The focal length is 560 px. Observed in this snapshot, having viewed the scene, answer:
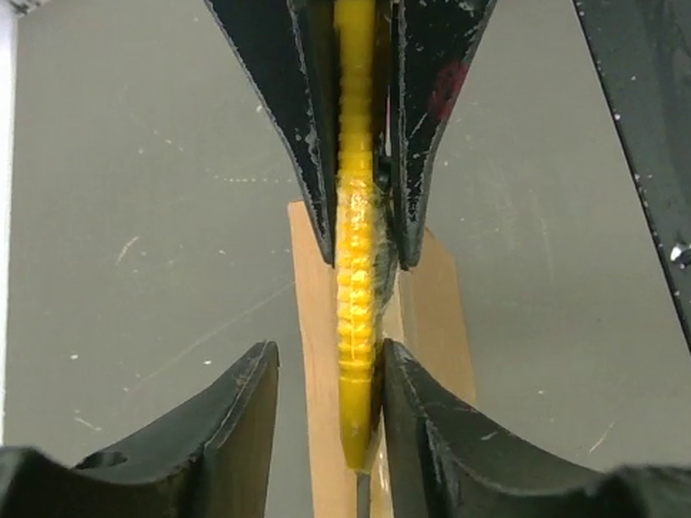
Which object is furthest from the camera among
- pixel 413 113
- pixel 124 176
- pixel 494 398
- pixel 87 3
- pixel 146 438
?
pixel 87 3

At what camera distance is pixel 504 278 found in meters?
0.456

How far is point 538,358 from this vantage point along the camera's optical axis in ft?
1.410

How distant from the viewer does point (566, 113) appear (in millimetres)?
472

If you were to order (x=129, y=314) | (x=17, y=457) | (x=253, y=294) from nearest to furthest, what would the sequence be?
(x=17, y=457) → (x=253, y=294) → (x=129, y=314)

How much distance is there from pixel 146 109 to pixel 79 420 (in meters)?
0.374

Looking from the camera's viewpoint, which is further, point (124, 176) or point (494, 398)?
point (124, 176)

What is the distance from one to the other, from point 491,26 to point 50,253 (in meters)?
0.566

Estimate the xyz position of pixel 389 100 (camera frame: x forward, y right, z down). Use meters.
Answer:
(0.119, 0.009, -0.033)

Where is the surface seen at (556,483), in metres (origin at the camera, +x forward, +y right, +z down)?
(0.040, 0.015, 0.016)

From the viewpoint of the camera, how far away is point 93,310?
24.74 inches

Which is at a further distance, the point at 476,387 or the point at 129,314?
the point at 129,314

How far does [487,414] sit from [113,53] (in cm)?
64.6

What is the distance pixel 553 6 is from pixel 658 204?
20.4cm

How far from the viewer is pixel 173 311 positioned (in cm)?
58.1

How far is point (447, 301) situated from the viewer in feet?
1.379

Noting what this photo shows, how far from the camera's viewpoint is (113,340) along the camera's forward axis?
0.605 metres

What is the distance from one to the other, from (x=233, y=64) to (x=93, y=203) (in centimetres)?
24.0

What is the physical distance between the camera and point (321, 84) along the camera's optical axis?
113mm

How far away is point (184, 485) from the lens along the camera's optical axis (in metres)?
0.062

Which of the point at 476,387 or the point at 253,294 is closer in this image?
the point at 476,387

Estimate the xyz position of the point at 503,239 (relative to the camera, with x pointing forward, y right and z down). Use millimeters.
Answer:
(466, 129, -16)

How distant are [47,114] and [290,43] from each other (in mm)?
785
